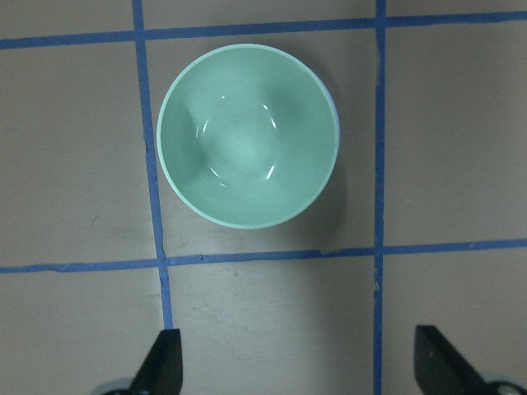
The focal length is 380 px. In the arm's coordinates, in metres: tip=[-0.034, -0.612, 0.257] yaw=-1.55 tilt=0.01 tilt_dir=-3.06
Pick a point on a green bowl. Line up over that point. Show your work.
Green bowl: at (248, 123)
Going straight down, the gripper lands at: (278, 222)
Gap right in the image ~ -0.030 m
Gap up in the image ~ 0.108 m
Image right, in the arm's axes = (cos(yaw), sin(yaw)) = (cos(-1.55), sin(-1.55)) = (0.021, -1.000)
Image up, in the arm's axes = (-sin(yaw), cos(yaw)) = (1.000, 0.021)
Move = gap right * image right + gap up * image up = -0.030 * (0.021, -1.000) + 0.108 * (1.000, 0.021) = (0.107, 0.032) m
Goal = tip + move = (-0.034, -0.612) + (0.107, 0.032) = (0.073, -0.580) m
Length of the move = sqrt(0.107**2 + 0.032**2) = 0.112 m
Lined up before the move (within 0.02 m)? 0.112 >= 0.02, so no
